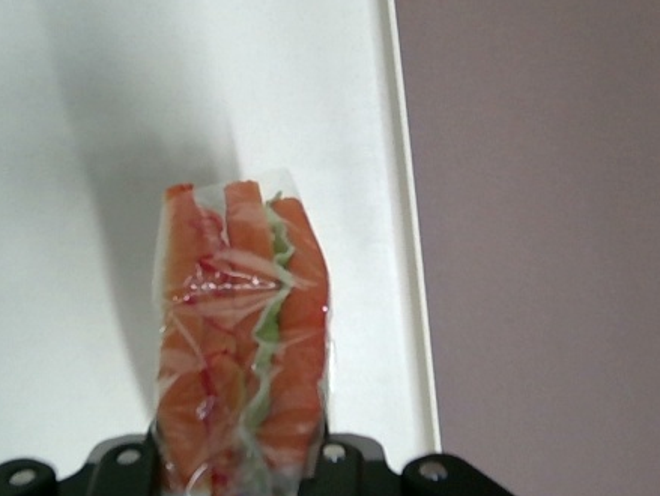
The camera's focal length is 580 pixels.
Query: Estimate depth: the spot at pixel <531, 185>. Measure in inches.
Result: Close to 12.4 in.
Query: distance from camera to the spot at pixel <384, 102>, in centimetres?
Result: 29.0 cm.
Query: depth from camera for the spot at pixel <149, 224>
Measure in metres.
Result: Approximately 0.275 m.
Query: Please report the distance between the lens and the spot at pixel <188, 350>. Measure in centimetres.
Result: 12.2 cm, roughly.
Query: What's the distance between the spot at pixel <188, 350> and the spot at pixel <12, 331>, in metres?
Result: Close to 0.192 m.
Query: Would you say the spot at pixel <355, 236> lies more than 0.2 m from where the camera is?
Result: yes
